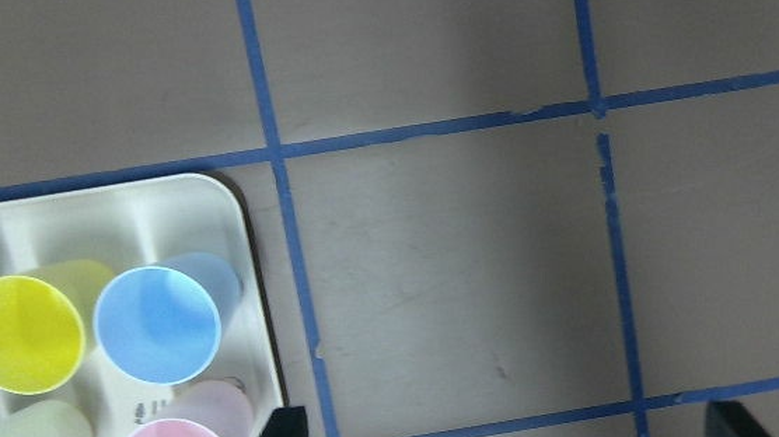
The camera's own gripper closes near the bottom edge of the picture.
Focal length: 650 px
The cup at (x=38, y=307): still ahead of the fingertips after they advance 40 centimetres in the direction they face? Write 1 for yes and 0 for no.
0
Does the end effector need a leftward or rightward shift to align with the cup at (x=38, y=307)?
left
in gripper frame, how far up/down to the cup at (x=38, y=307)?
6.3 centimetres down
